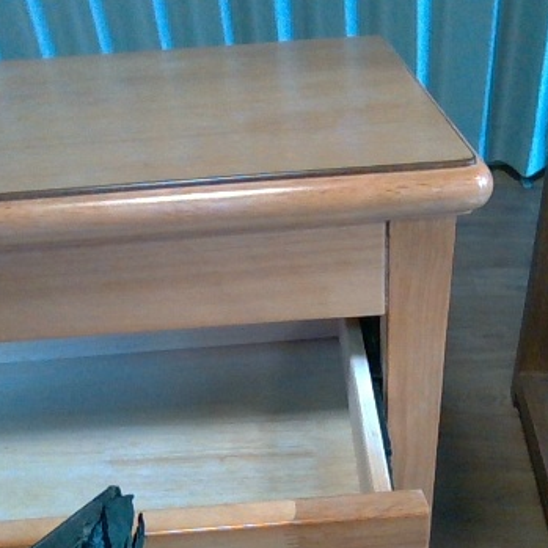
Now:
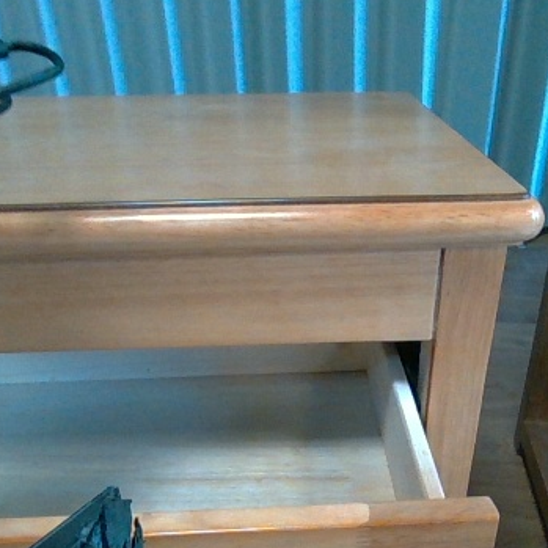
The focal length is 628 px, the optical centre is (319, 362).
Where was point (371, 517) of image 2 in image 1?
[297, 515]
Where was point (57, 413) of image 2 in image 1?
[27, 394]
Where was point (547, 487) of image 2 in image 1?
[539, 441]
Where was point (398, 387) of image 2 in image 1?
[355, 362]
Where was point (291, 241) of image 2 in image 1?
[223, 222]
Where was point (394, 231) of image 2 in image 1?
[331, 207]
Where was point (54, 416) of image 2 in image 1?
[23, 398]
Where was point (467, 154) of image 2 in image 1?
[422, 112]
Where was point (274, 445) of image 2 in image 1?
[239, 420]
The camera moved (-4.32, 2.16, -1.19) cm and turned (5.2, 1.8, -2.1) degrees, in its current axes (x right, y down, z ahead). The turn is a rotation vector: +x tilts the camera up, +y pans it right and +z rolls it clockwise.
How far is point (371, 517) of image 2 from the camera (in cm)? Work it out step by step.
Match in image 1: (297, 515)
Lens distortion: small
With the camera's turn undone = (297, 515) rotated by (-5.2, -1.8, 2.1) degrees = (270, 576)
Disparity in x = 270 − 371 = -101 px
Pixels from centre = 270 − 319 = -49 px
Depth = (focal length × move right − pixels from centre × move ahead) ÷ disparity = (628 × (-4.32) − (-49) × (-1.19)) ÷ (-101) = (-2712.96 − 58.31) ÷ (-101) = -2771.27 ÷ (-101) = 27.4 cm
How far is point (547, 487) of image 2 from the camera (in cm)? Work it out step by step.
Match in image 1: (539, 441)
Lens distortion: small
With the camera's turn undone = (539, 441) rotated by (-5.2, -1.8, 2.1) degrees = (516, 506)
Disparity in x = 516 − 547 = -31 px
Pixels from centre = 516 − 319 = 197 px
Depth = (focal length × move right − pixels from centre × move ahead) ÷ disparity = (628 × (-4.32) − 197 × (-1.19)) ÷ (-31) = (-2712.96 − (-234.43)) ÷ (-31) = -2478.53 ÷ (-31) = 80.0 cm
